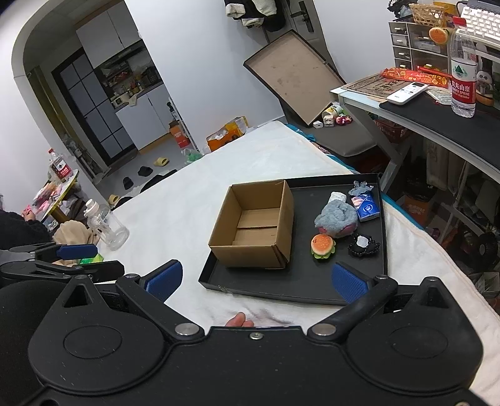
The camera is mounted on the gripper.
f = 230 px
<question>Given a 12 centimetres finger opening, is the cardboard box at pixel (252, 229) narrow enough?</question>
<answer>No</answer>
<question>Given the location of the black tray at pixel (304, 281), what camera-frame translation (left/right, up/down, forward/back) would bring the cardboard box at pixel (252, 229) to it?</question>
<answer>Right 11 centimetres / down 10 centimetres / back 14 centimetres</answer>
